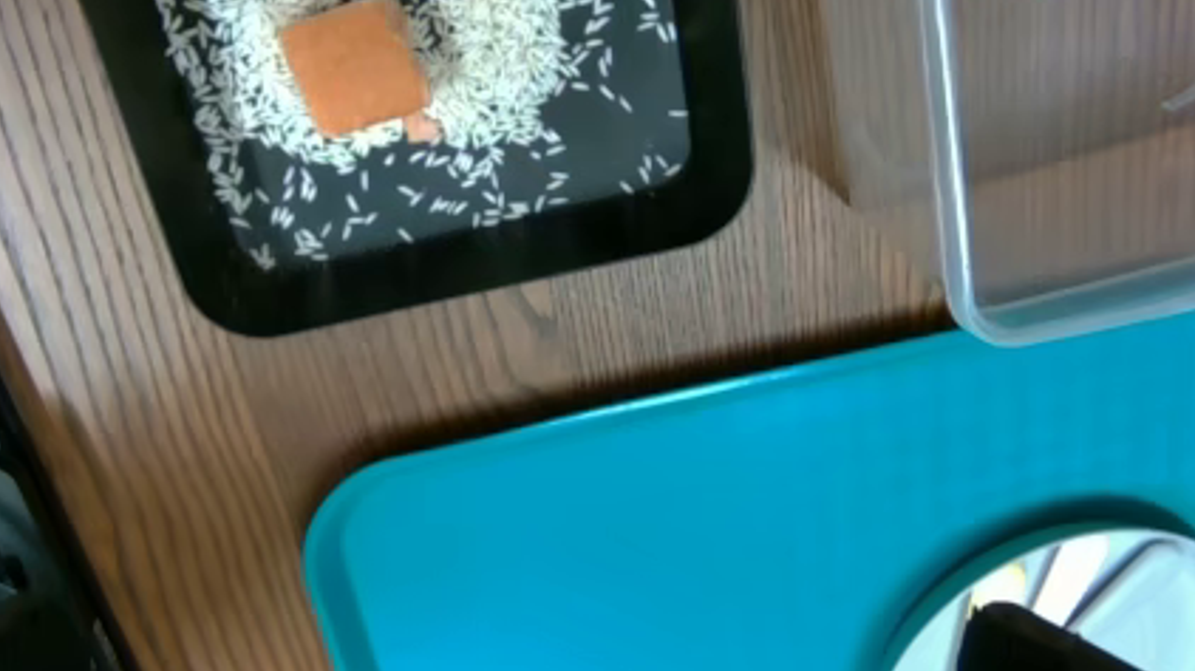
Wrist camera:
Tell me the distance from the viewpoint to the black tray. Give it in cm.

About 32.5 centimeters.

How far into the scene is the orange cube, counting from the camera in cm?

28.1 centimeters, roughly.

How wide is the orange cube from the gripper's point of view in cm?

roughly 3.7 centimeters

